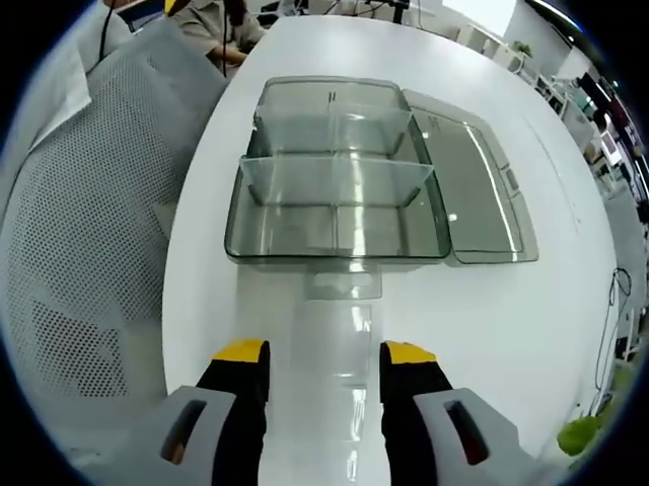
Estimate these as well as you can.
measured depth of pixel (473, 214):
130 mm
sensor-to-pixel (490, 342) distance:
125 mm
front-most of pixel (364, 236), pixel (386, 164):
pixel (386, 164)
est. distance pixel (302, 355) to pixel (364, 236):
90 mm
pixel (495, 348) depth value:
123 mm
pixel (172, 279) camera distance:
135 mm
pixel (386, 164) to pixel (490, 342) straight line:
162 mm
